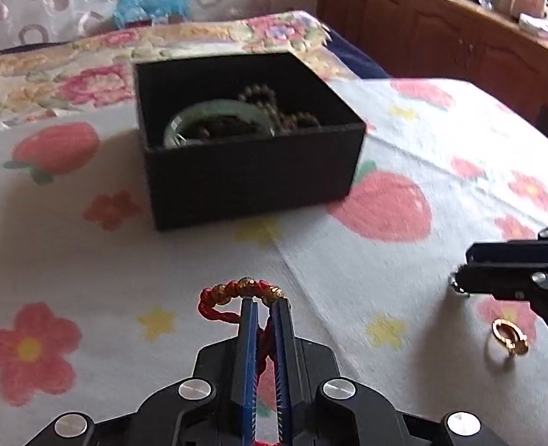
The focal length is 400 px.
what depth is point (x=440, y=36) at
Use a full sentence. The z-distance from the camera to point (x=440, y=36) is 142.3 cm.
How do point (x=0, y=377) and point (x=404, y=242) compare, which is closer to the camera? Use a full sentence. Of point (x=0, y=377) and point (x=404, y=242), the lower depth value goes to point (x=0, y=377).
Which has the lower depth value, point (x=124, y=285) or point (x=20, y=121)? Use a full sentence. In the depth comparison of point (x=124, y=285) and point (x=20, y=121), the closer one is point (x=124, y=285).
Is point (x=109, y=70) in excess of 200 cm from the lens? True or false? False.
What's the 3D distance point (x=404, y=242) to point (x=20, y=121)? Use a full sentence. A string stretched from point (x=404, y=242) to point (x=20, y=121) would measure 94.8 cm.
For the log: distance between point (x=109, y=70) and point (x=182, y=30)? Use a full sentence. From point (x=109, y=70) to point (x=182, y=30) it is 34.1 cm.
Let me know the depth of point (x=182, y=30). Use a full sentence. The distance from the camera to point (x=182, y=30) is 125.4 cm.
